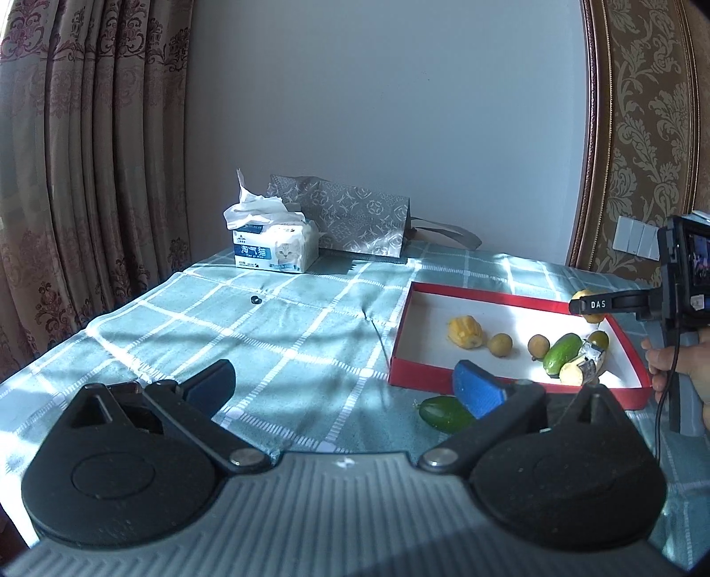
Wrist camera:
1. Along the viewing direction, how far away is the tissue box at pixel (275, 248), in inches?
21.0 in.
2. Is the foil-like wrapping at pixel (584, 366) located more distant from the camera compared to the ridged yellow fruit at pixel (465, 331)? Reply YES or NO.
NO.
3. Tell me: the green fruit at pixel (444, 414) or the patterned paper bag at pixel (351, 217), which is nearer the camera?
The green fruit.
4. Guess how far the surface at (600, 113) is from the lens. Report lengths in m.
0.527 m.
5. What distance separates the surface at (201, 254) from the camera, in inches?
47.1 in.
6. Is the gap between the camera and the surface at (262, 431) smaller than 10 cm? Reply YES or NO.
NO.
